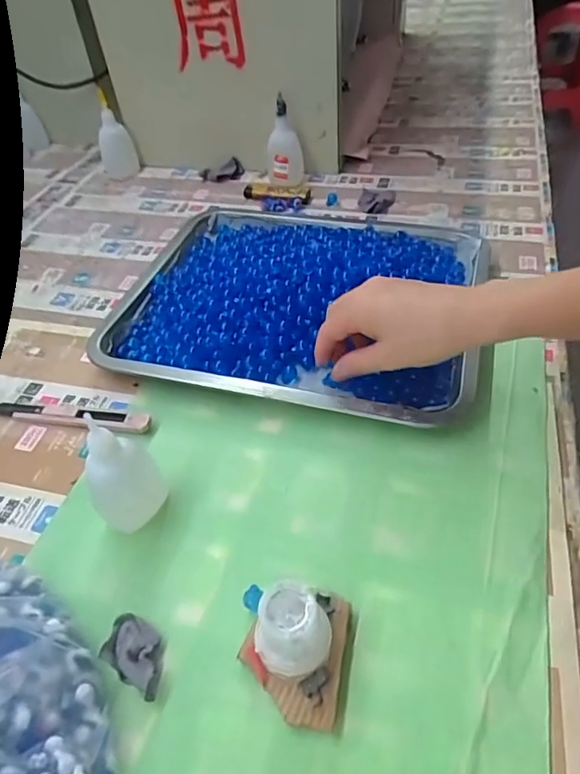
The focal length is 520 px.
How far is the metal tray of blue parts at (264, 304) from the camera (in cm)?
46.7
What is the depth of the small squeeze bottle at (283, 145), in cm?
62.4
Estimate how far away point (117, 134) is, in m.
0.674
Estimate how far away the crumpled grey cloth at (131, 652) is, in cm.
27.6
